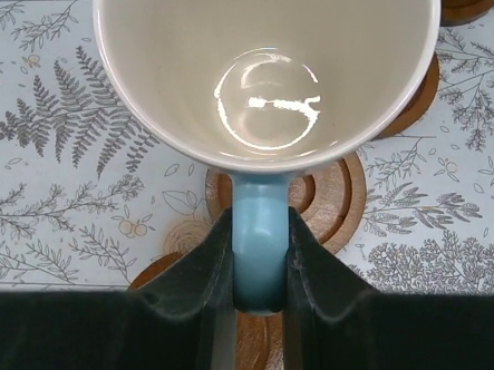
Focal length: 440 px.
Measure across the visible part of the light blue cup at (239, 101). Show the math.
Physical span ~ 6.4 cm
Endpoints: (124, 101), (407, 101)
Apparent span = 407 - 124 = 283 px
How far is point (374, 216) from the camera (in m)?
0.308
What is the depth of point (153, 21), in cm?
12.2
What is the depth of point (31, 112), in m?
0.312
